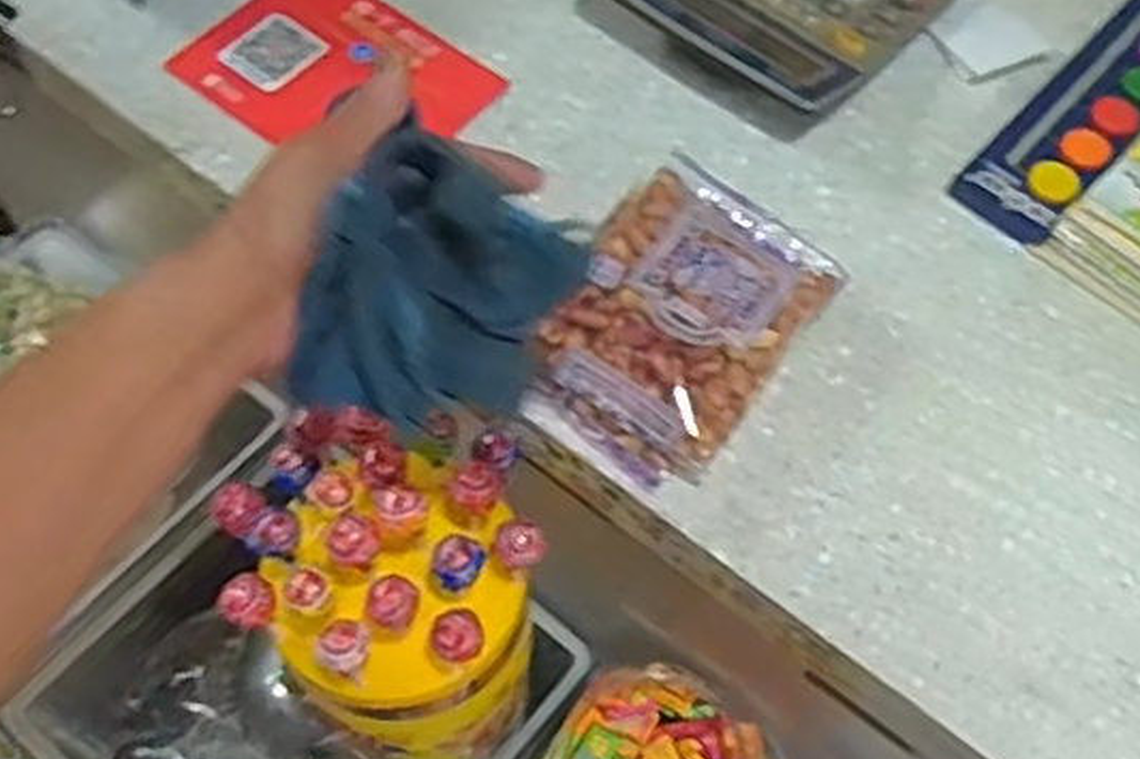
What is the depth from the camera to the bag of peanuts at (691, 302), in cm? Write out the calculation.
Edge pixels: (760, 207), (588, 439)
Physical size across the view ≈ 14.1 cm
Size in the image = √((760 − 588)² + (439 − 207)²) = 289 px
Focal length ≈ 1200 px
Depth = focal length × physical size ÷ size in the image = 1200 × 14.1 ÷ 289 = 58.5 cm
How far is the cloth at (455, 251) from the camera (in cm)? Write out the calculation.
Edge pixels: (443, 139), (304, 409)
Physical size across the view ≈ 11.3 cm
Size in the image = √((443 − 304)² + (409 − 139)²) = 304 px
Depth = focal length × physical size ÷ size in the image = 1200 × 11.3 ÷ 304 = 44.6 cm
